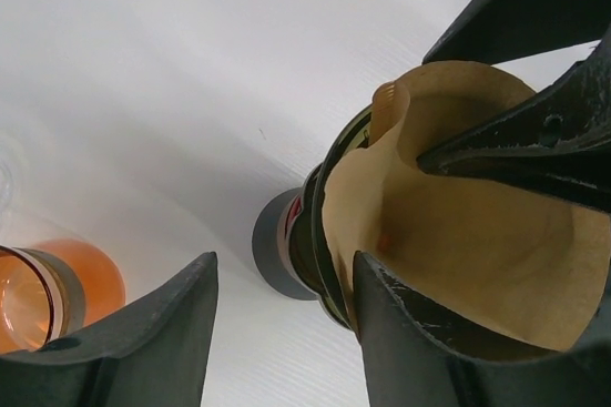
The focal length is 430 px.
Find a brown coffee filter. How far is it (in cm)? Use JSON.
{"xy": [513, 257], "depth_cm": 17.0}
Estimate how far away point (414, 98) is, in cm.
15.1
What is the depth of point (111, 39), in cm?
35.0
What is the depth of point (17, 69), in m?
0.335
